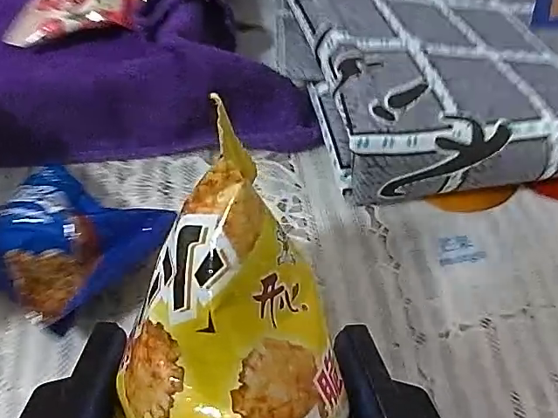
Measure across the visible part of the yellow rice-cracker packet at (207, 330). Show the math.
True span ~ 3.4 cm
Opposite edges: (127, 349), (321, 304)
Apparent span = sqrt((321 - 127)**2 + (349 - 304)**2) = 199 px
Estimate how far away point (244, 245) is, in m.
0.080
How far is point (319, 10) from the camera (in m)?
0.179
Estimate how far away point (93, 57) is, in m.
0.231
